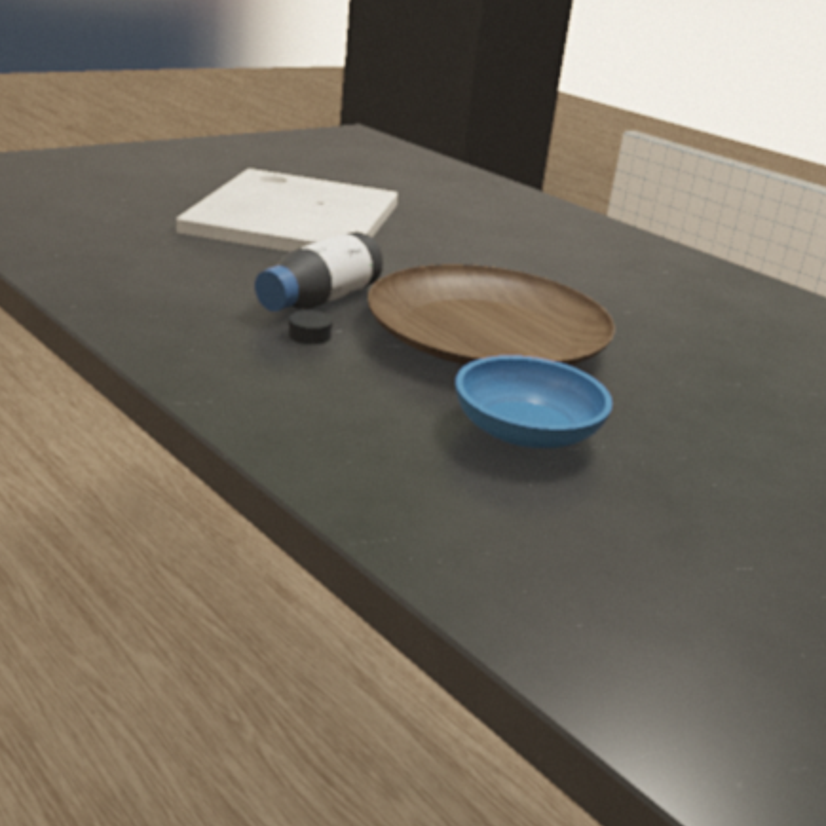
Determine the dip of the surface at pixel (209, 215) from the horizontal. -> 2°.
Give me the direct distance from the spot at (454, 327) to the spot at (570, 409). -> 142 millimetres.
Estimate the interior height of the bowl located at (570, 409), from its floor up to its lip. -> 22 millimetres.
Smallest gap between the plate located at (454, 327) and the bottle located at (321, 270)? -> 13 millimetres.
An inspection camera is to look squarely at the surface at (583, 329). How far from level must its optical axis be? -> 66°.
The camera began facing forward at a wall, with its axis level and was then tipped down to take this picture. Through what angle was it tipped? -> 28°.
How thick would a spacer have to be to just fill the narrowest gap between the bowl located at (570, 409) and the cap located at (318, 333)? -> 119 millimetres.
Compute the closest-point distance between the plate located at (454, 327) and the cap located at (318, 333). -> 28 millimetres.
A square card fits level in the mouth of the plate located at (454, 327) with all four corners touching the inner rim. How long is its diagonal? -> 177 millimetres.
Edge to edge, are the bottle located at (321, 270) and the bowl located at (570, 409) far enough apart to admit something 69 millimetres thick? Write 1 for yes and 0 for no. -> 1
